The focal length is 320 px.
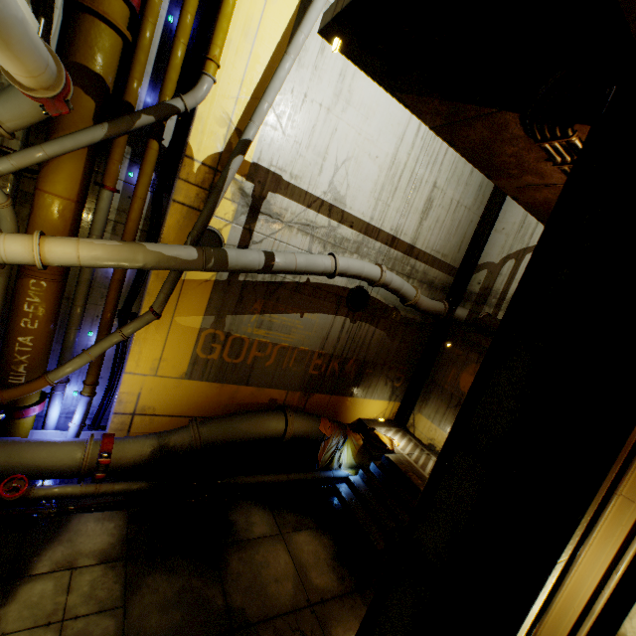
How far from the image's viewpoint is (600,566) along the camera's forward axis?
5227mm

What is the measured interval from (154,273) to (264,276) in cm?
253

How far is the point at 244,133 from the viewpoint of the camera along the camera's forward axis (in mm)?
6531

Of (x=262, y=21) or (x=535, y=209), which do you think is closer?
(x=535, y=209)

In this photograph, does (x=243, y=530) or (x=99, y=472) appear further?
(x=243, y=530)

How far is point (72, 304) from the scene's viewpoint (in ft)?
21.5

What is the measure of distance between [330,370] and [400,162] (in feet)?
21.3

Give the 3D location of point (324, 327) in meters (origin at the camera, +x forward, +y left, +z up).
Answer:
(9.54, -0.19, -0.28)

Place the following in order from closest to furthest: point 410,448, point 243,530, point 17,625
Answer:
point 17,625, point 243,530, point 410,448

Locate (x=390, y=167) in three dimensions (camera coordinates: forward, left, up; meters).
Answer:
(8.90, -2.02, 4.21)

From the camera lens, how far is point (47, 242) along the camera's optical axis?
5.07 meters

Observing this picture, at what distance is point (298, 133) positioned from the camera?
294 inches

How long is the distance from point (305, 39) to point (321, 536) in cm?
1075

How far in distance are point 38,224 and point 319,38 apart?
6905 millimetres

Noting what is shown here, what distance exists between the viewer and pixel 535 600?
296 centimetres

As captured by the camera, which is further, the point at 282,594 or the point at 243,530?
the point at 243,530

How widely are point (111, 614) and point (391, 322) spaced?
9217 mm

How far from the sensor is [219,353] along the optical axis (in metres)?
8.24

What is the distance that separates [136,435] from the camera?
7117 millimetres

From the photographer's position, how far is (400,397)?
12227 millimetres

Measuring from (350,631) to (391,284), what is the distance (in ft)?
23.8

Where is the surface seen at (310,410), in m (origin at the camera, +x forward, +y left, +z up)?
(10.30, 0.24, -3.01)

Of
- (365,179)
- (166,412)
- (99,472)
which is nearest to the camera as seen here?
(99,472)
